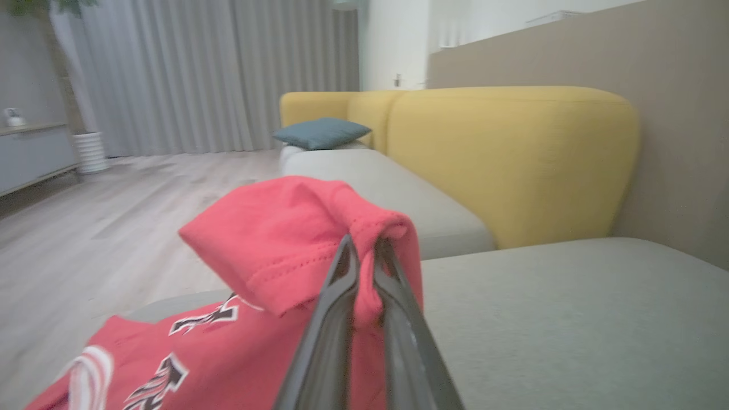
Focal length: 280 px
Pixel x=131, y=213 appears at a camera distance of 165.8 cm.
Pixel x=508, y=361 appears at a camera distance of 30.5 cm.
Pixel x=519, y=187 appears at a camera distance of 69.1 cm.
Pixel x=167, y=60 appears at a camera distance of 297.4 cm.
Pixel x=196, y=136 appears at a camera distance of 332.7 cm.
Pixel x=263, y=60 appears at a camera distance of 321.6 cm.
